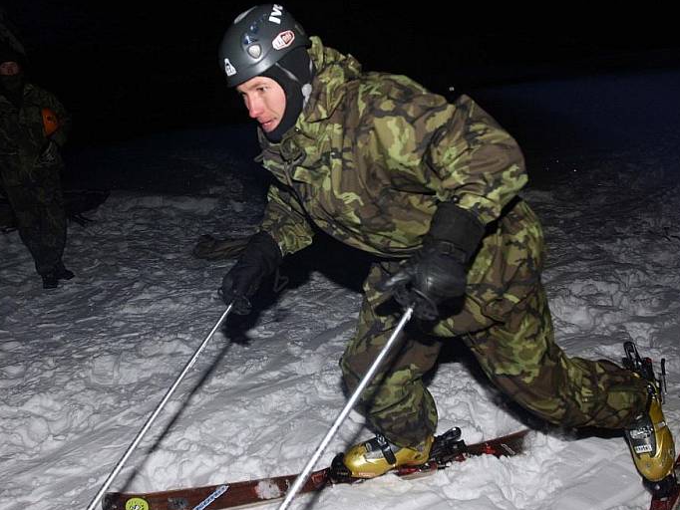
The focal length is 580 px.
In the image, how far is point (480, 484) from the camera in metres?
3.32

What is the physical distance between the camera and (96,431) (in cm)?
404

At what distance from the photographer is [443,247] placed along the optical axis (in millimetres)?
2348

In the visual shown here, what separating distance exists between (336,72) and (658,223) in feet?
18.8

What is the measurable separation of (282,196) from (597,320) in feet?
9.95

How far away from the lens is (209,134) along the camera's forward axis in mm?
14309

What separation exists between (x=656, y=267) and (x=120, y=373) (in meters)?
5.13

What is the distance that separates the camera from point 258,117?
8.96 ft

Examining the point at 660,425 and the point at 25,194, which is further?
the point at 25,194

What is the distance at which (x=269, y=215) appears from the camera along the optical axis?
11.5 feet

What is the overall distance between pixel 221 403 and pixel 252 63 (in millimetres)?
2544

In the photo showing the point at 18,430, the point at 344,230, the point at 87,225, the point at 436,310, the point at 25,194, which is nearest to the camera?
the point at 436,310

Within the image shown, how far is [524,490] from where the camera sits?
3.30 metres

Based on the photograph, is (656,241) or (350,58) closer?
(350,58)

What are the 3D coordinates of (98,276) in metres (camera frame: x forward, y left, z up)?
(6.71, 2.81, -0.25)

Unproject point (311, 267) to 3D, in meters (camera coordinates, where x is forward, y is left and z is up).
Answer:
(6.65, 0.33, -0.14)

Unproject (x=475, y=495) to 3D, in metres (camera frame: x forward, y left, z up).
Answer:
(3.25, -0.75, -1.34)

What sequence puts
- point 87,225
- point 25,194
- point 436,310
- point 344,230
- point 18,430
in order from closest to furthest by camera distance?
point 436,310 < point 344,230 < point 18,430 < point 25,194 < point 87,225

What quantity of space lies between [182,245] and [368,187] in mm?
5366

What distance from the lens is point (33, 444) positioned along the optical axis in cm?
396

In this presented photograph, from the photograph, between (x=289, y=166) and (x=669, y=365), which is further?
(x=669, y=365)

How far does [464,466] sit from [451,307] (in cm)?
120

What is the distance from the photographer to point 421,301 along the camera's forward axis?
2.37 m
